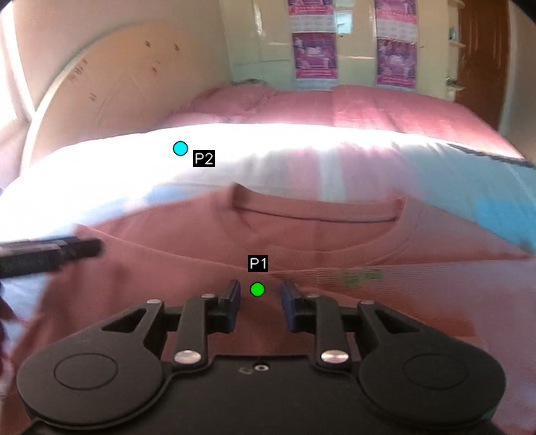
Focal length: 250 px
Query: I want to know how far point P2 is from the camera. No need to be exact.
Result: 353 mm
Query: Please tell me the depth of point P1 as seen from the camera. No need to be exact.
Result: 149 mm
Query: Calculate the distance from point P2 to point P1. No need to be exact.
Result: 288 mm
